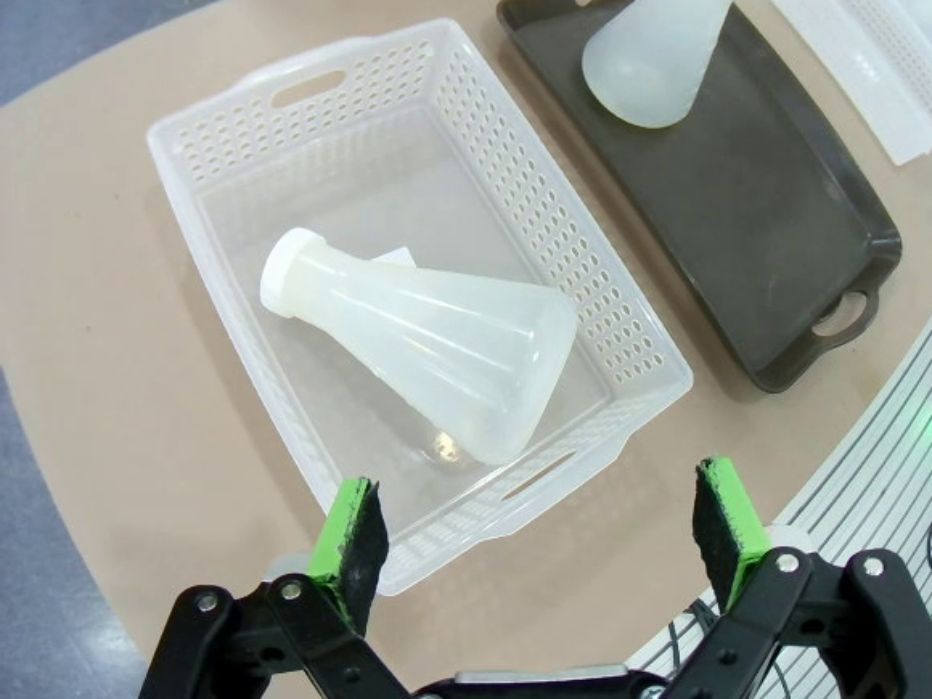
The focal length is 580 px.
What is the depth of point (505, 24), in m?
0.43
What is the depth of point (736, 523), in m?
0.11
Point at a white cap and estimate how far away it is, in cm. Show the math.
Position in the image: (298, 240)
Edge pixels: (269, 309), (306, 228)
Size in pixels = sqrt((306 - 269)^2 + (309 - 228)^2) = 89 px
Real size: about 5.0 cm
Depth = focal length * real size / size in pixels = 580 * 5.0 / 89 = 32.6 cm
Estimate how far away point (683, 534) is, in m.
0.39
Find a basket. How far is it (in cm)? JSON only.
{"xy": [405, 148], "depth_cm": 40.0}
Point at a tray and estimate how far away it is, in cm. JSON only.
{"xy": [762, 209], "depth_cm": 48.5}
